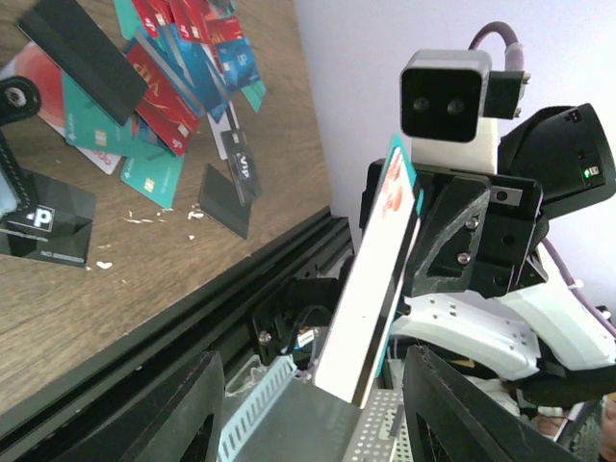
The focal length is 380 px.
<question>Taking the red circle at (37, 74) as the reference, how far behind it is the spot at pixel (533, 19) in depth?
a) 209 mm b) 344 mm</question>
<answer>b</answer>
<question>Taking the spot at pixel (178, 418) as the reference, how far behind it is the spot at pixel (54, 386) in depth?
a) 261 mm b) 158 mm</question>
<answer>b</answer>
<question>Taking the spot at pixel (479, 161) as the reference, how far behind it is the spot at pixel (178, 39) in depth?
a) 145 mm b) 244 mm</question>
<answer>a</answer>
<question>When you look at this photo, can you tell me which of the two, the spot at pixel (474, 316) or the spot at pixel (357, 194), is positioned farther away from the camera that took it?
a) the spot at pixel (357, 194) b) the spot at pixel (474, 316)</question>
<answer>a</answer>
